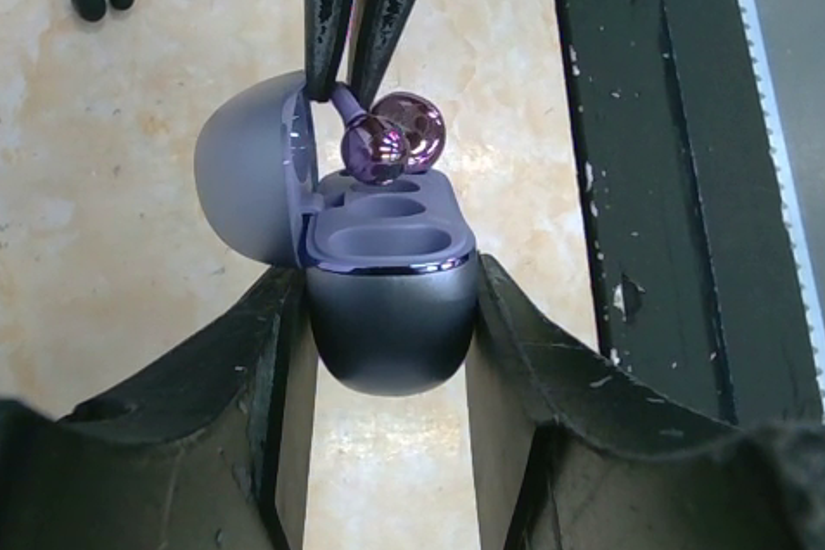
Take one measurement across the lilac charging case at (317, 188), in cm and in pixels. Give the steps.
Real span ≈ 5.6 cm
Edge pixels: (239, 93), (461, 363)
Apparent span = √((461 − 239)² + (363 − 93)²) = 350 px
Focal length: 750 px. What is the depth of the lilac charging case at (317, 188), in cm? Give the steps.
Distance = focal length × real span / apparent span = 750 × 5.6 / 350 = 12.0 cm
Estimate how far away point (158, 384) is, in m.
0.082
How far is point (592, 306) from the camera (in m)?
0.362
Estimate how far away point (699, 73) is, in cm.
41.7
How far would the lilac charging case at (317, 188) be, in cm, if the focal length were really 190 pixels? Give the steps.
Distance = focal length × real span / apparent span = 190 × 5.6 / 350 = 3.0 cm
